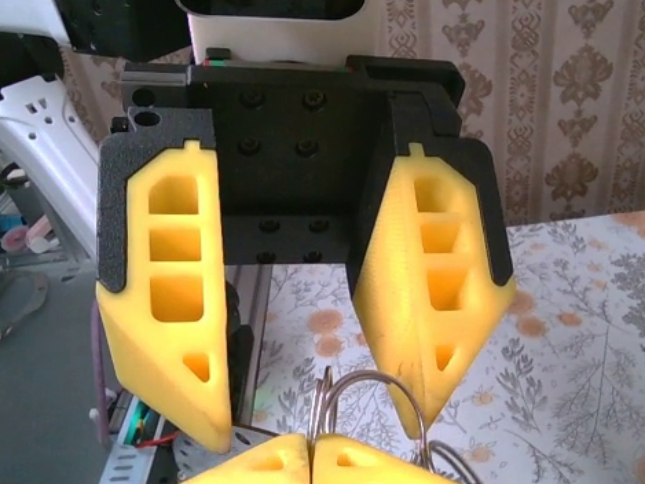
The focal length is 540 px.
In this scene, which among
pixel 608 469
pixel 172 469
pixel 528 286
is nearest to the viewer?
pixel 608 469

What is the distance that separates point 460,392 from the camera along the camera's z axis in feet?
1.58

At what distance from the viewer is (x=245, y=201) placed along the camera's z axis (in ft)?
0.53

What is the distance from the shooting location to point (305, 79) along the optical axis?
139 mm

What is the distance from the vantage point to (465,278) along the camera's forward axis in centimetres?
12.5

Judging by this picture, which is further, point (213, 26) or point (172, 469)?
point (172, 469)

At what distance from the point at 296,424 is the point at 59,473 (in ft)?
0.72

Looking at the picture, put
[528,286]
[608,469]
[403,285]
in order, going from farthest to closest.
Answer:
[528,286] → [608,469] → [403,285]

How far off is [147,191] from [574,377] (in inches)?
18.34

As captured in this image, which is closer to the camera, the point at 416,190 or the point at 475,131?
the point at 416,190

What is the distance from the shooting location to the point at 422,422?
112mm

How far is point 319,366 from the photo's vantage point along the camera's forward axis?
53.4 cm

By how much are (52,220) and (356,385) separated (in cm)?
50.3

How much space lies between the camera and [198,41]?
14.3 cm

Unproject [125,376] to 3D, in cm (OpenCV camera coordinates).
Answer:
(-4.2, 2.9, 11.3)

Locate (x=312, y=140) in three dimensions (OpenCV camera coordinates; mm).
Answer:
(-3, -28, 150)

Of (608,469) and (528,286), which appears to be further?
(528,286)

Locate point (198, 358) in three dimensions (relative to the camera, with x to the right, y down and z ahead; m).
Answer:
(-0.025, 0.023, 0.105)

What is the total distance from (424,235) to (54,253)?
0.80 m

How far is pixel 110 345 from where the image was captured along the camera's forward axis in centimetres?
11.0

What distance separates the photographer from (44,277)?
74.8cm

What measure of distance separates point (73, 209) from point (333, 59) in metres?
0.32

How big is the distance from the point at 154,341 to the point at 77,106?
65.8 cm
